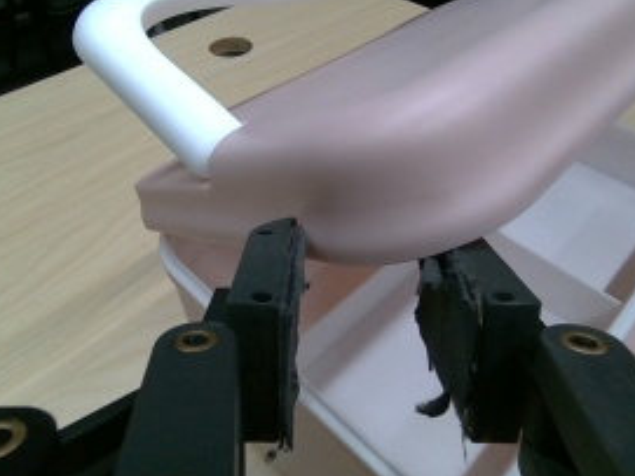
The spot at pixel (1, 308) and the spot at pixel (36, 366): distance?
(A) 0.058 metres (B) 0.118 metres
A
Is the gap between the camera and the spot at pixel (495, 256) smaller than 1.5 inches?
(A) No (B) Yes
A
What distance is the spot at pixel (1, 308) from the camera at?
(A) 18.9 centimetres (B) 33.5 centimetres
B
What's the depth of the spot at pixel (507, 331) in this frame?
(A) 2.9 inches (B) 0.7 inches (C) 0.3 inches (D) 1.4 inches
A
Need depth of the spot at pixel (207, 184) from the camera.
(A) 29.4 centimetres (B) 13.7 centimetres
B
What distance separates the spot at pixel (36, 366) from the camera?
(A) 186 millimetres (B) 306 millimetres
B
